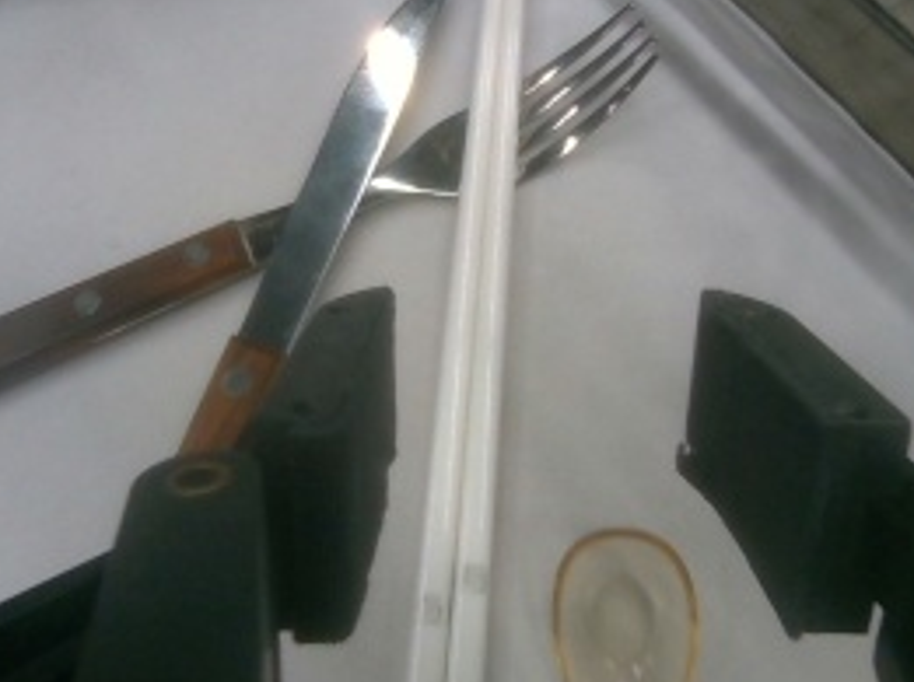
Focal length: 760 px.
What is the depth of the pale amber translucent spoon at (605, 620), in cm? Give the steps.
Actual size ≈ 2.8 cm
Edge pixels: (555, 620), (698, 620)
Apparent size = 698 - 555 = 143 px
Depth = focal length * actual size / apparent size = 760 * 2.8 / 143 = 14.9 cm
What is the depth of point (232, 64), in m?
0.200
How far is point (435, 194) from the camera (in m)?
0.182
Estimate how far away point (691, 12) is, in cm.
19.3
